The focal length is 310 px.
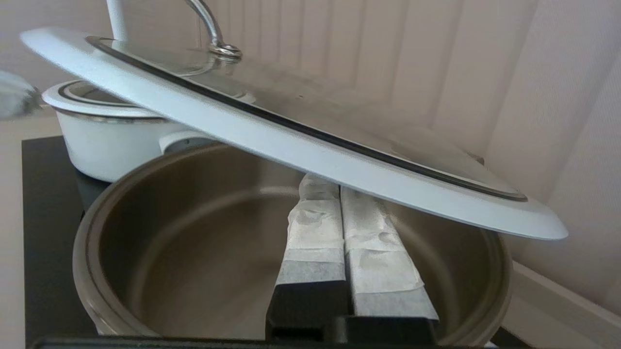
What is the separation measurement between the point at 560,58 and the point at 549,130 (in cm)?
6.8

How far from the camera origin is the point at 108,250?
0.218 m

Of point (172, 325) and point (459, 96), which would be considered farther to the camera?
point (459, 96)

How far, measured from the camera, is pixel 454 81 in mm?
383

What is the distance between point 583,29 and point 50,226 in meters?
0.602

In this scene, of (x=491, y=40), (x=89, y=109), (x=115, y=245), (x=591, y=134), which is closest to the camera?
(x=115, y=245)

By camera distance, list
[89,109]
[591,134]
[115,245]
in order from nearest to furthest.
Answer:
[115,245] → [591,134] → [89,109]

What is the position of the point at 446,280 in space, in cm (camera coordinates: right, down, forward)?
(12.2, 9.5, 28.4)

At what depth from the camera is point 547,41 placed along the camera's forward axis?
301mm

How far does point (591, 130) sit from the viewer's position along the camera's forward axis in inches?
11.17

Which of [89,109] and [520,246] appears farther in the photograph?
[89,109]

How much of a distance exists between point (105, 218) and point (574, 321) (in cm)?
43.4

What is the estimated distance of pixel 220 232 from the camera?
36.5cm

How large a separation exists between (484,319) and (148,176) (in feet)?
0.936

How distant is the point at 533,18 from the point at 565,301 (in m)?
0.287

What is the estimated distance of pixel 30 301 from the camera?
0.277 meters

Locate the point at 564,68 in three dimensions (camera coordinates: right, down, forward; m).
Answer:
(0.240, -0.102, 0.293)

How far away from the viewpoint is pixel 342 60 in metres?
0.523

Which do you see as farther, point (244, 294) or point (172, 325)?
point (244, 294)

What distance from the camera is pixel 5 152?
555mm

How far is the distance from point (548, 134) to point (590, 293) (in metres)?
0.165

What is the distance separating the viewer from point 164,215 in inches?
12.47

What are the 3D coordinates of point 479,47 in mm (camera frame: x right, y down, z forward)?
(190, -147, 353)
